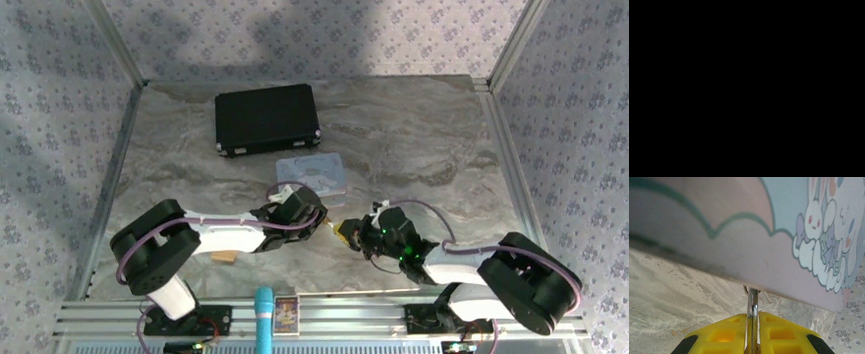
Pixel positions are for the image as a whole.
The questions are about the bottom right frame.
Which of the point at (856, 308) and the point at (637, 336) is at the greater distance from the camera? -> point at (856, 308)
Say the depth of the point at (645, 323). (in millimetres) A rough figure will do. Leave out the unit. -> 84
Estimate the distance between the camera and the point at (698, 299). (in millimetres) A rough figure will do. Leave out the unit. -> 106
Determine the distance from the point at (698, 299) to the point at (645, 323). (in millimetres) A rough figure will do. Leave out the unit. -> 34
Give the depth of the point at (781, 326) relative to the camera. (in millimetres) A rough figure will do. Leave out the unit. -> 69
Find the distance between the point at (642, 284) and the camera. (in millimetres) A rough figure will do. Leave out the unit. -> 79
